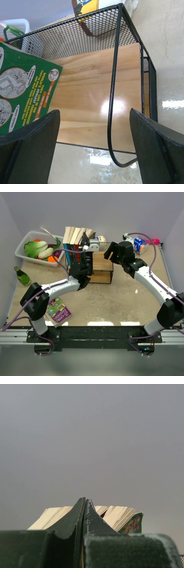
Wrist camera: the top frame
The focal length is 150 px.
<question>in the picture how much farther away the surface at <158, 51> is than the surface at <23, 79>
Measure in inches. Say it as you would aloud.</question>
<answer>Six inches</answer>
<question>between the surface at <153, 90> and the green book at <12, 84> which is further from camera</question>
<answer>The surface at <153, 90></answer>
<question>How far is the surface at <171, 112> from me, looking through this camera? Measure in inches. Say it as you would aloud.</question>
<answer>Thirteen inches</answer>
<question>Estimate the distance from the camera to the surface at <135, 49>. Measure in inches. Say it as you would aloud.</question>
<answer>Eight inches</answer>
<question>Which is closer to where the photo was taken from, the surface at <82, 13> or the surface at <23, 57>?</question>
<answer>The surface at <23, 57></answer>
<question>For the log: distance between the surface at <171, 112> and the green book at <12, 84>? Measure in inches. Say it as you would aloud.</question>
<answer>Twelve inches</answer>
